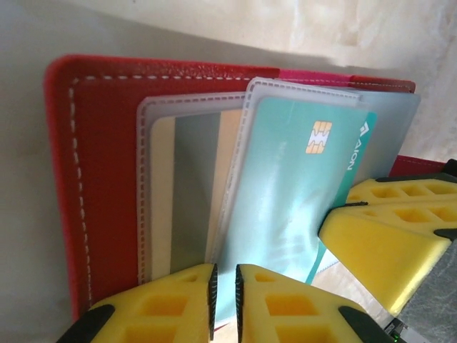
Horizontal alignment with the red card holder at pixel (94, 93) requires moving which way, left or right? left
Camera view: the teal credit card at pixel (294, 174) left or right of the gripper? right
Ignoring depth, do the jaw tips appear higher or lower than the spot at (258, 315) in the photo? higher
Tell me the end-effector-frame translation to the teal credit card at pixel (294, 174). 2.2 cm right / 3.1 cm up / 1.4 cm forward
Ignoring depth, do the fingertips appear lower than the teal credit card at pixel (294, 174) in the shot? yes
